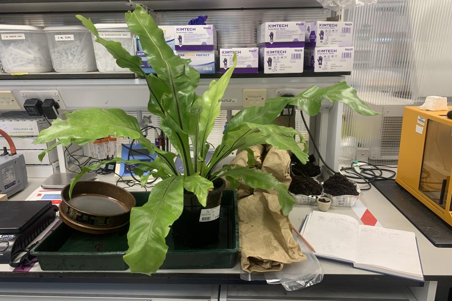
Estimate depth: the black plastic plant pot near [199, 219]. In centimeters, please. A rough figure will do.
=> 92 cm or so.
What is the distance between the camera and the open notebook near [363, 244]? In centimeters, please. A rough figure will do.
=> 97 cm or so.
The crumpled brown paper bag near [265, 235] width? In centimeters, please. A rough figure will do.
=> Looks like 13 cm.
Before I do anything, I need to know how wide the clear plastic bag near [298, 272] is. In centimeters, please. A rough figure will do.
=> 16 cm or so.
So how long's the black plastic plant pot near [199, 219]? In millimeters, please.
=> I make the black plastic plant pot near [199, 219] about 185 mm.
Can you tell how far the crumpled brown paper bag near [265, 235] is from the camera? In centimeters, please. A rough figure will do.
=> Roughly 96 cm.
